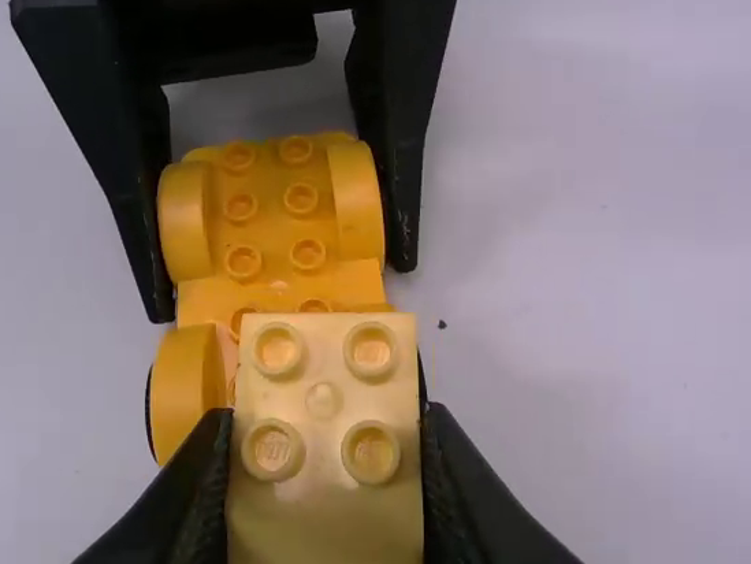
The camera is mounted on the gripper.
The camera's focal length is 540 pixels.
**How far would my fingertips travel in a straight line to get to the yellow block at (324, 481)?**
That's about 0.4 in.

